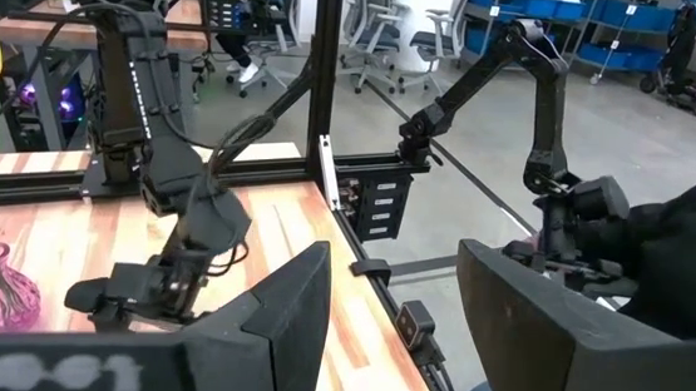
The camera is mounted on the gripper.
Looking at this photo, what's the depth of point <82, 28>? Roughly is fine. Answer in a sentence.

Point <82, 28> has a depth from the camera of 159 cm.

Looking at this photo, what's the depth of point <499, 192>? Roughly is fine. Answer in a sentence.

Point <499, 192> has a depth from the camera of 269 cm.

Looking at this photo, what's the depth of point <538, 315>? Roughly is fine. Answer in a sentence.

Point <538, 315> has a depth from the camera of 7 cm.

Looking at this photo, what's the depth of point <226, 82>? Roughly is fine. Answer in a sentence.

Point <226, 82> has a depth from the camera of 365 cm.

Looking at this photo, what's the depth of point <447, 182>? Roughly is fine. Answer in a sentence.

Point <447, 182> has a depth from the camera of 270 cm.

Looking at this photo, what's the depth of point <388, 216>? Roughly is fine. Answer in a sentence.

Point <388, 216> has a depth from the camera of 98 cm.

